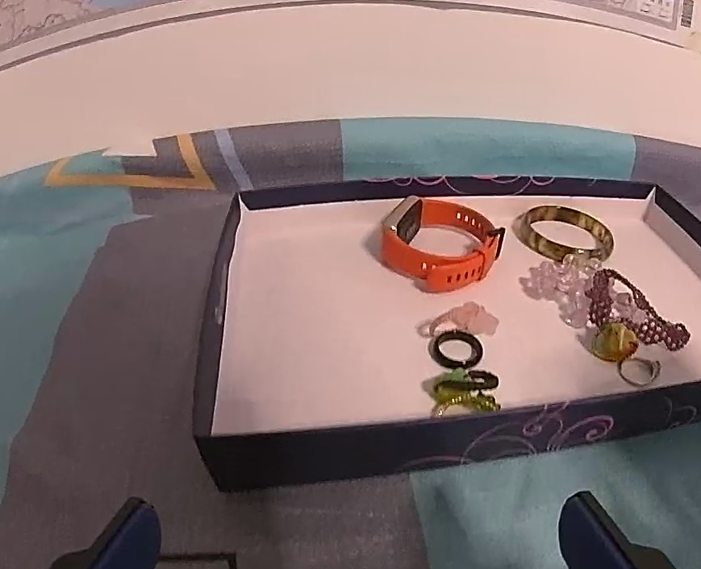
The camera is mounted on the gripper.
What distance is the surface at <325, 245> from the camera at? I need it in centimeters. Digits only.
29.2
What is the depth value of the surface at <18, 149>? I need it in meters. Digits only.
0.347
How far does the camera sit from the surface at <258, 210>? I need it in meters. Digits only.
0.299
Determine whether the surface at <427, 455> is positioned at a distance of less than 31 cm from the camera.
Yes.
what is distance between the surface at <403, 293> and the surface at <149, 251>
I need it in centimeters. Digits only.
16.3
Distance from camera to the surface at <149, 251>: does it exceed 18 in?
No.
